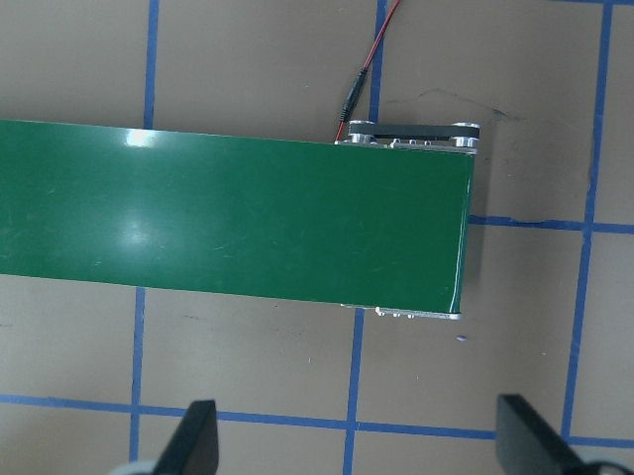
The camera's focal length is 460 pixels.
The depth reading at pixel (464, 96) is 48.8 centimeters.
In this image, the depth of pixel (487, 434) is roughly 51.6 centimeters.
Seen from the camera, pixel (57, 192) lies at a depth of 43.5 centimeters.
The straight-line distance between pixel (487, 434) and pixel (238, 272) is 33.7 centimeters.
